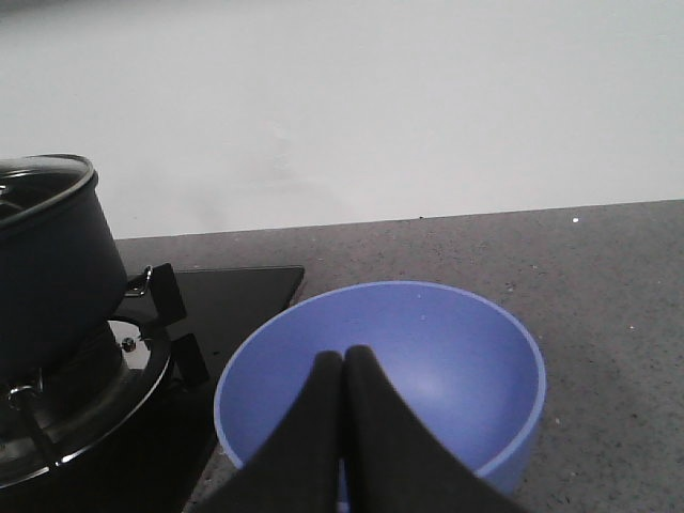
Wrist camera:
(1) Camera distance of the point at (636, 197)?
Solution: I'd say 0.522 metres.
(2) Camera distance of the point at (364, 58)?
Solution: I'd say 0.512 metres.
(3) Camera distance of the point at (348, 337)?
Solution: I'd say 0.310 metres.
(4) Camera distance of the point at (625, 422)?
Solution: I'd say 0.278 metres.
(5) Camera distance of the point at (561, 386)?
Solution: I'd say 0.309 metres.
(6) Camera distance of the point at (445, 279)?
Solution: I'd say 0.440 metres.
